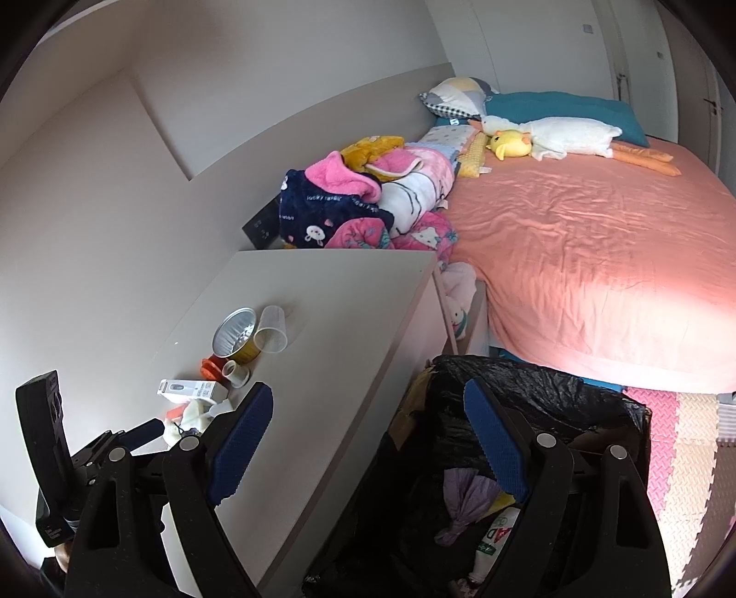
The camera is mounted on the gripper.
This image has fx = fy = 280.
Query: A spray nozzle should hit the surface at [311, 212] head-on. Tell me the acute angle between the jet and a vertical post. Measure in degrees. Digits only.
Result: 55
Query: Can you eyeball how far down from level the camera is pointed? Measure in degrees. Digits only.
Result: 42
